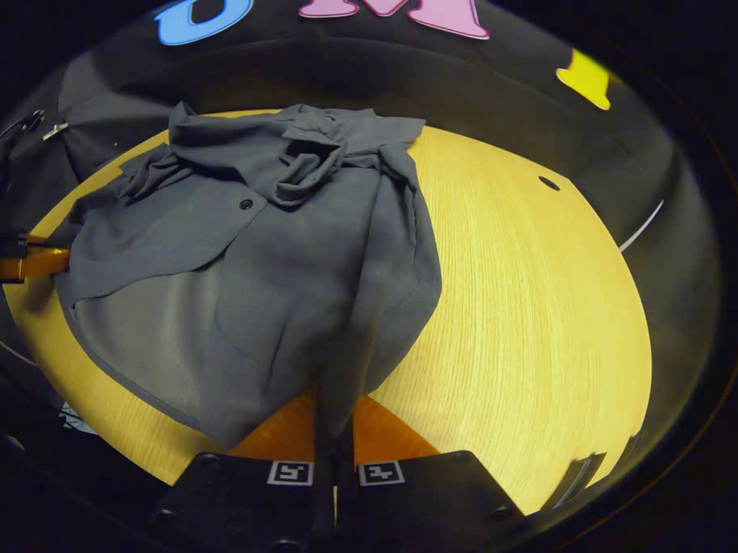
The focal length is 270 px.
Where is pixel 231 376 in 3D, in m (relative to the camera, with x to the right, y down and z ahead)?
(-0.083, 0.071, 0.132)

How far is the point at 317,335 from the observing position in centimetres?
16.1

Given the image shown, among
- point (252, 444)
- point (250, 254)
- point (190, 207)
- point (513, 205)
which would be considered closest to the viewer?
point (252, 444)

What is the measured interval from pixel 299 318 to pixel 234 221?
0.427 feet

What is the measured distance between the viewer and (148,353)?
0.127 meters

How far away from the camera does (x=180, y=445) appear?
96 millimetres

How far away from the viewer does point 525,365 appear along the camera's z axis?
0.170 meters

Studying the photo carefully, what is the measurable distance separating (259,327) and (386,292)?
9.2 cm

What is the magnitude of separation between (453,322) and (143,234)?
0.316 m

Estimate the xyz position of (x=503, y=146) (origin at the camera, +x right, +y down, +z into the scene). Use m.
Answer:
(0.356, -0.368, 0.514)

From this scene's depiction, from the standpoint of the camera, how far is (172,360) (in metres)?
0.129

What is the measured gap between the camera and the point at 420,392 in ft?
0.493

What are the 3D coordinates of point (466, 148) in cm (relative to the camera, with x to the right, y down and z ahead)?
(21.6, -30.2, 45.6)

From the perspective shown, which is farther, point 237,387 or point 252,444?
point 237,387

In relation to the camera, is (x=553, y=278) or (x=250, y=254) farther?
(x=553, y=278)

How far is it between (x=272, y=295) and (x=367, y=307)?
68mm

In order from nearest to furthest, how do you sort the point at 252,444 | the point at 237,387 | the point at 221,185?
1. the point at 252,444
2. the point at 237,387
3. the point at 221,185

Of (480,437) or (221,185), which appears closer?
(480,437)

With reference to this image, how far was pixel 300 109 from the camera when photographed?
0.461 meters

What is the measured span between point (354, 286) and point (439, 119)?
55.7 centimetres

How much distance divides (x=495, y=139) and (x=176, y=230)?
0.680 metres

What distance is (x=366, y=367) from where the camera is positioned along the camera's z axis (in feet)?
0.480

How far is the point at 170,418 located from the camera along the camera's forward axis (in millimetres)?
106
